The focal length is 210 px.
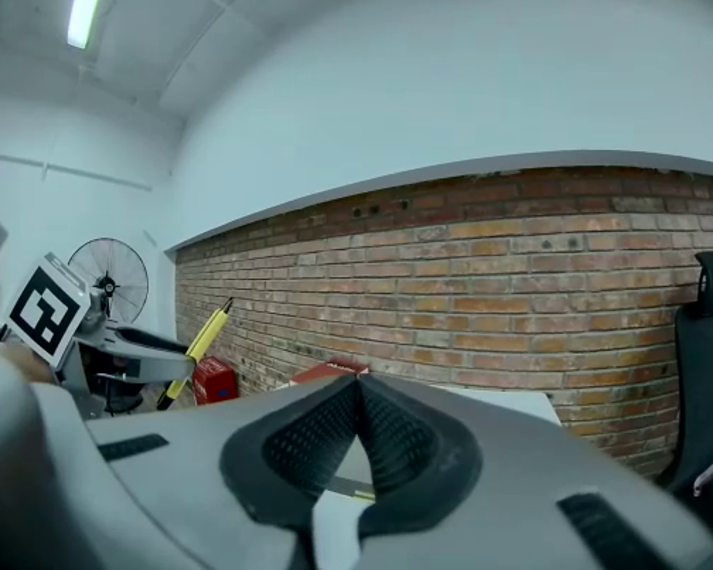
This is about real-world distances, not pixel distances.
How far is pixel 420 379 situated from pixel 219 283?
4.431 ft

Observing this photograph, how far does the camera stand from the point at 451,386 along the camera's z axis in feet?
2.056

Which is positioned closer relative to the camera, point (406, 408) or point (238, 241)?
point (406, 408)

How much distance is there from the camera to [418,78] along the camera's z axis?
479mm

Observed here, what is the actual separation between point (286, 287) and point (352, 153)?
65.6 centimetres

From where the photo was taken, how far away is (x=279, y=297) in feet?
3.317

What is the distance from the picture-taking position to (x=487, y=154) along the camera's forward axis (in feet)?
1.418

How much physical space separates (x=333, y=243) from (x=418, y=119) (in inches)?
21.36

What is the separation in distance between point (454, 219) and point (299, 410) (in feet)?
2.230

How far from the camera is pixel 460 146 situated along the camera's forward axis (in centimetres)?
46.0

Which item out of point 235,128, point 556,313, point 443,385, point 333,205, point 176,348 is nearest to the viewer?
point 176,348

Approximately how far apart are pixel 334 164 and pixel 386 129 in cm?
21.0

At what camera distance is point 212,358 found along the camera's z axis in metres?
1.334

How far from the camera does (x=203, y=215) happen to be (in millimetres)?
1173

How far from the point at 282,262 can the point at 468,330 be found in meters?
0.841

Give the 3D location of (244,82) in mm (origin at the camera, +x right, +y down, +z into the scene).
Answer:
(-817, -1397, 1023)

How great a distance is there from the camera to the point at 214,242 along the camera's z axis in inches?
54.68

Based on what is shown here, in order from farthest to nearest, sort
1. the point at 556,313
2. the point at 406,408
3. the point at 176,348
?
the point at 556,313 → the point at 176,348 → the point at 406,408

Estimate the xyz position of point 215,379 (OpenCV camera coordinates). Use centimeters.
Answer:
(-84.7, 58.9, 113.2)

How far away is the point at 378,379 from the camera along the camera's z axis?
0.105 meters

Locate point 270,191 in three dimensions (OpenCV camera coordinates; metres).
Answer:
(-0.367, -0.389, 0.819)

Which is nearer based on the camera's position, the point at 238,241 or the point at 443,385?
the point at 443,385
